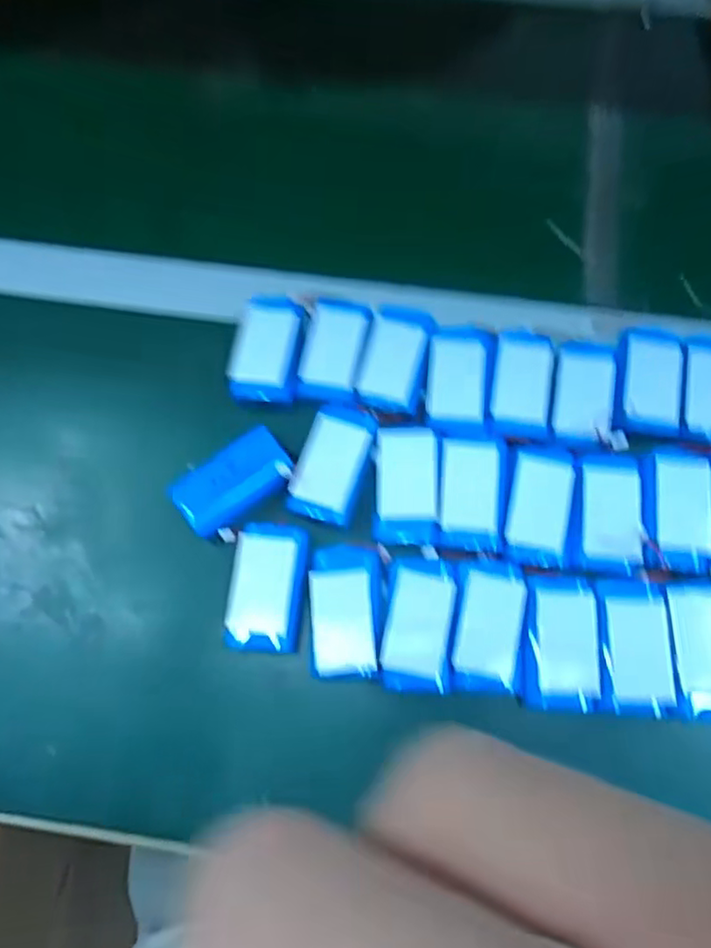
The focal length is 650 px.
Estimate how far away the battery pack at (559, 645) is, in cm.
34.0
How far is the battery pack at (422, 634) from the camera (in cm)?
34.5
